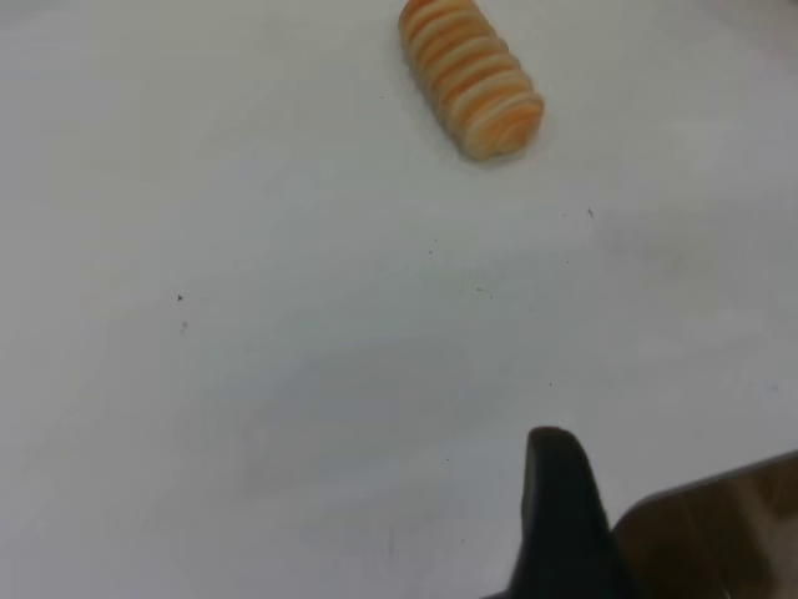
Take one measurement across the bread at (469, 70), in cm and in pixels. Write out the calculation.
Physical size ≈ 6.3 cm
Edge pixels: (429, 99), (506, 45)
Size in the image = √((506 − 429)² + (99 − 45)²) = 94 px
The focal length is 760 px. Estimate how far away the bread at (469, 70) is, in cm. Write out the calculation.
Distance = focal length × physical size ÷ size in the image = 760 × 6.3 ÷ 94 = 50.9 cm
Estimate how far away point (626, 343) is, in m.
0.459
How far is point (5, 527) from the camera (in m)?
0.438
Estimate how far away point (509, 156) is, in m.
0.530
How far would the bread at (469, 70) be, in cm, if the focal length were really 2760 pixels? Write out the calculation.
Distance = focal length × physical size ÷ size in the image = 2760 × 6.3 ÷ 94 = 185.0 cm
